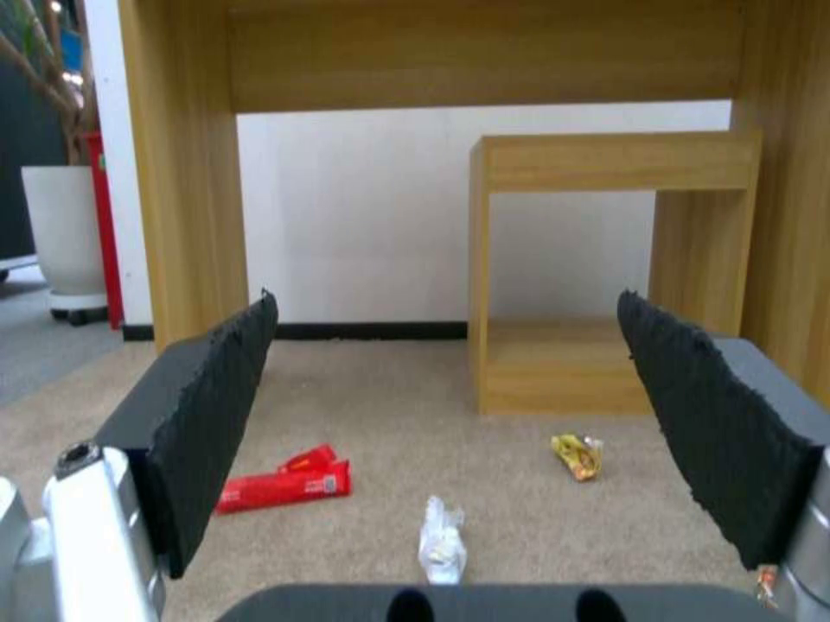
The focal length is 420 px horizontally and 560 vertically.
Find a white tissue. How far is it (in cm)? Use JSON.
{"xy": [441, 543], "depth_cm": 56.4}
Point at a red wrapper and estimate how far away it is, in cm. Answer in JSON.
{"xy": [285, 483], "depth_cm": 70.2}
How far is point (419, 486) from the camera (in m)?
0.749
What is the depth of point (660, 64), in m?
1.027
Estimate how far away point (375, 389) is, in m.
1.102
